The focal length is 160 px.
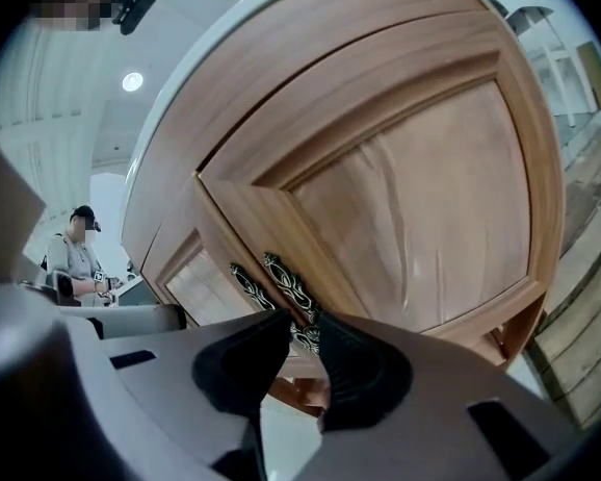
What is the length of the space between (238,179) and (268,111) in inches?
1.90

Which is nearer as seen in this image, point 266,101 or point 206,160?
point 266,101

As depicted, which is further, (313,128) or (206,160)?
(206,160)

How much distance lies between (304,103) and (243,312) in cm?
18.6

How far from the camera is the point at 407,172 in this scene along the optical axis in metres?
0.09

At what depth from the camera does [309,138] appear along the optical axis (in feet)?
0.25

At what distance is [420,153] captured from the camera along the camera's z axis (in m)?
0.07

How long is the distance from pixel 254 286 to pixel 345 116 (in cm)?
13.3

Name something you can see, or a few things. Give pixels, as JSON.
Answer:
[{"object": "paired handles", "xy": [287, 283]}]

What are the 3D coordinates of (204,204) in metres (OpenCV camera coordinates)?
(-0.075, -0.027, 0.110)

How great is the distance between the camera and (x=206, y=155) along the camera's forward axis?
3.83 inches

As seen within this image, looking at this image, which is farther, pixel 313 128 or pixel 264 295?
pixel 264 295

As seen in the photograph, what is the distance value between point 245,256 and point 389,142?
0.12 metres

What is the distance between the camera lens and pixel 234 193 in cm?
10.6

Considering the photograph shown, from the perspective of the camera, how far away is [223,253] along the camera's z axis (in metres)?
0.12

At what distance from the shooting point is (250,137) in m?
0.09

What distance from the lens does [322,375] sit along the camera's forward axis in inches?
6.63

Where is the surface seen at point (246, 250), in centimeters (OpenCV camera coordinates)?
(-4.1, 0.8, 11.8)
